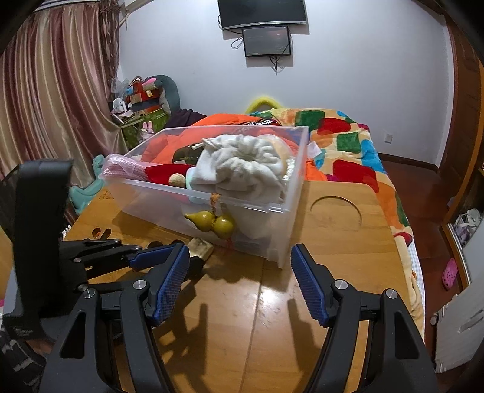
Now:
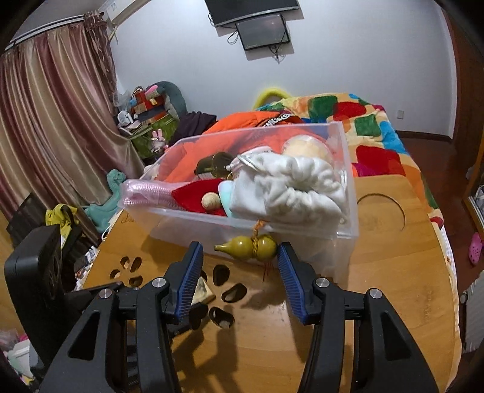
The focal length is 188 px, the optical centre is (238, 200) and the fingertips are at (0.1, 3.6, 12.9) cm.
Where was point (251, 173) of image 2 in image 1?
[211, 150]
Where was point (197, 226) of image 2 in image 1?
[163, 201]
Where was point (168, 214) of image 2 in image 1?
[139, 185]
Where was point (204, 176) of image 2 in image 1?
[178, 162]
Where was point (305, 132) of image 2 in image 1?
[274, 132]
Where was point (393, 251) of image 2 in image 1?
[345, 249]
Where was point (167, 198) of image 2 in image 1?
[141, 174]
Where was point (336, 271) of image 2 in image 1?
[279, 254]
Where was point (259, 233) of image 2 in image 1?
[215, 208]
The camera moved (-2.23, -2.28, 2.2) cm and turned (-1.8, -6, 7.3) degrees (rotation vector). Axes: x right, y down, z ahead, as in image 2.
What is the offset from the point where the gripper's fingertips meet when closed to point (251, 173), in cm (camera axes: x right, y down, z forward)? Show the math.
Match in image 1: (211, 150)
Lens distortion: too large to triangulate
Estimated depth ~ 12.7 cm
Right of the camera = (x - centre x) * depth / focal length = (251 - 238) * 12.7 / 188 = 0.9 cm
Down from the camera = (y - centre y) * depth / focal length = (173 - 200) * 12.7 / 188 = -1.8 cm
Offset = (right, down, depth) - fingertips = (0.9, -1.8, 12.7) - (0.1, 3.6, 12.9) = (0.8, -5.4, -0.2) cm
Between the fingers? no
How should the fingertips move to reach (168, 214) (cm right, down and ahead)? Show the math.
Match in image 1: (139, 185)
Lens distortion: too large to triangulate
Estimated depth ~ 15.7 cm
Right of the camera ~ -6.1 cm
Down from the camera ~ 1.2 cm
Offset = (right, down, depth) - fingertips = (-6.1, 1.2, 15.7) - (0.1, 3.6, 12.9) = (-6.2, -2.4, 2.8) cm
Between the fingers? no
